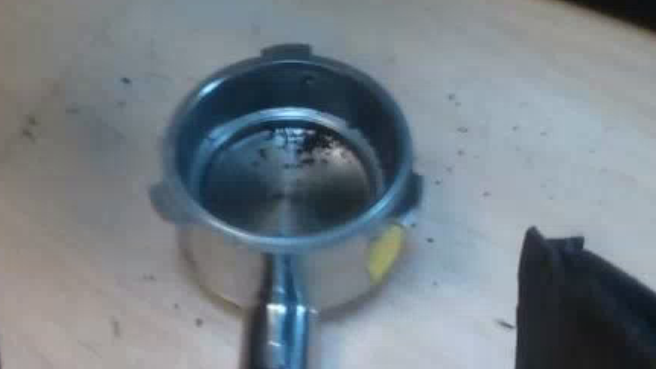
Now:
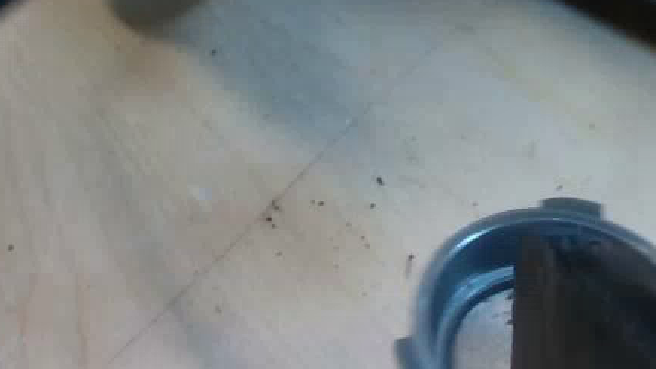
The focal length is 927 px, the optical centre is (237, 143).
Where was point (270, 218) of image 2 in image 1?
[28, 133]
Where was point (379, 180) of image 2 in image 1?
[126, 81]
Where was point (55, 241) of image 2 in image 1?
out of view
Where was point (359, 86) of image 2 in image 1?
[97, 4]
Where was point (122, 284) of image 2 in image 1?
out of view
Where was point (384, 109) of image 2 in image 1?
[122, 19]
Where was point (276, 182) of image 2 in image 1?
[30, 100]
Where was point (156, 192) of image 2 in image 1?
out of view
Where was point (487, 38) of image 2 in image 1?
out of view
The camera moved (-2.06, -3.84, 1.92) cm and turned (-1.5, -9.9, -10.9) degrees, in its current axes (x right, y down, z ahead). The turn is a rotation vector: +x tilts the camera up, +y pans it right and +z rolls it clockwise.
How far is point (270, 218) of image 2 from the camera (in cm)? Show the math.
In image 1: (28, 133)
Lens distortion: small
Without the rotation = (28, 133) rotated by (1.5, 9.9, 10.9) degrees = (198, 86)
Disparity in y = 86 − 218 = -132 px
Pixels from centre = 86 − 143 = -57 px
Depth = (focal length × move down − pixels from centre × move ahead) / disparity = (927 × (-3.84) − (-57) × 1.92) / (-132) = (-3559.68 − (-109.44)) / (-132) = -3450.24 / (-132) = 26.1 cm
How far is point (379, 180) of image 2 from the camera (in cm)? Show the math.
In image 1: (126, 81)
Lens distortion: small
Without the rotation = (126, 81) rotated by (1.5, 9.9, 10.9) degrees = (302, 52)
Disparity in y = 52 − 180 = -128 px
Pixels from centre = 52 − 143 = -91 px
Depth = (focal length × move down − pixels from centre × move ahead) / disparity = (927 × (-3.84) − (-91) × 1.92) / (-128) = (-3559.68 − (-174.72)) / (-128) = -3384.96 / (-128) = 26.4 cm
